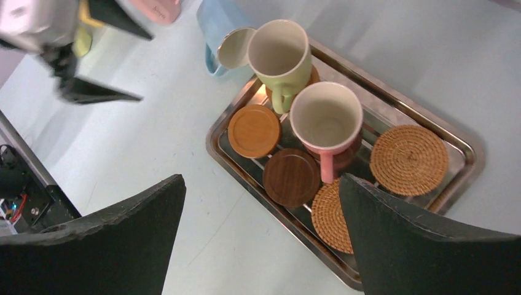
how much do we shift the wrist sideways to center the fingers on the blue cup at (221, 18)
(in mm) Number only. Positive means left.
64
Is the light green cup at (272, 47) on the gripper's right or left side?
right
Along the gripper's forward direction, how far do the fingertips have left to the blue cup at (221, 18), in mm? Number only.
336
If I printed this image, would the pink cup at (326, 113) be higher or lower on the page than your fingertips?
Higher.
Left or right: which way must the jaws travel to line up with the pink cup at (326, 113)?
right
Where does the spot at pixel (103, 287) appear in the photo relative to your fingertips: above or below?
Below.
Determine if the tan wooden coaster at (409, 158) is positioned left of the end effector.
Nope.
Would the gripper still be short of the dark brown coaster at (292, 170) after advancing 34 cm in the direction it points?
Nope.
